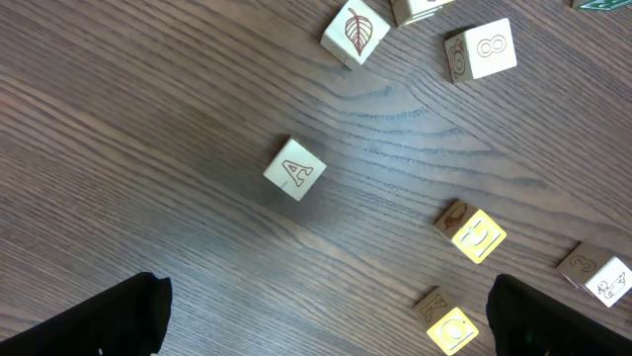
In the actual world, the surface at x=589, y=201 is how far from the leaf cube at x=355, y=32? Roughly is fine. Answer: approximately 9 inches
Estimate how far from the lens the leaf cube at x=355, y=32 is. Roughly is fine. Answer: approximately 8 inches
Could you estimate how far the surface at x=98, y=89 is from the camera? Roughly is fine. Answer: approximately 9 inches
